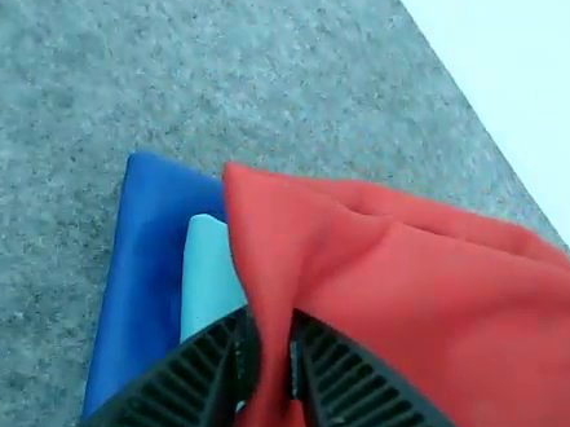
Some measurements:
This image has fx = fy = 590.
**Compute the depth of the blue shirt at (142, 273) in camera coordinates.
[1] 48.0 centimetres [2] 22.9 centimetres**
2

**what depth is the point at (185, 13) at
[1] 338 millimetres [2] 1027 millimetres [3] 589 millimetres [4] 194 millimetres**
1

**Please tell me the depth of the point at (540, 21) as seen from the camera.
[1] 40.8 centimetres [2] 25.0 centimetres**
1

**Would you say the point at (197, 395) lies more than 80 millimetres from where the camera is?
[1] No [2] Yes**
2

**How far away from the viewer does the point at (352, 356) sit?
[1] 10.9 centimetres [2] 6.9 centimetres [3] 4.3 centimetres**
1

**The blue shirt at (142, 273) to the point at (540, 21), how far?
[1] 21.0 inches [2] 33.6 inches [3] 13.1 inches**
3

